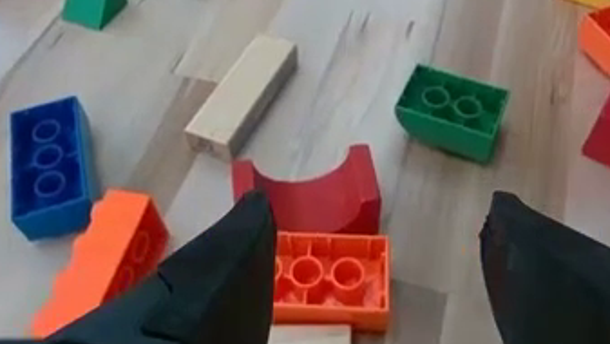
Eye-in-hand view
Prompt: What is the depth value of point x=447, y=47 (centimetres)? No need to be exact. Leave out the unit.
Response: 33

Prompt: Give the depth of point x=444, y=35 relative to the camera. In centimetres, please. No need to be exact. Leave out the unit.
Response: 33

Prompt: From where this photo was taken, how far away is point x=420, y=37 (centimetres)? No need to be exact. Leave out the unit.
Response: 33

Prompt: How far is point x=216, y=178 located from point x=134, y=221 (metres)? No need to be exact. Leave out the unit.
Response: 0.06

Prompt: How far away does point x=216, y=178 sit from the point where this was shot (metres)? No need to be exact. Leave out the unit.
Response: 0.29

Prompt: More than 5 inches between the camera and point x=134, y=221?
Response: Yes.

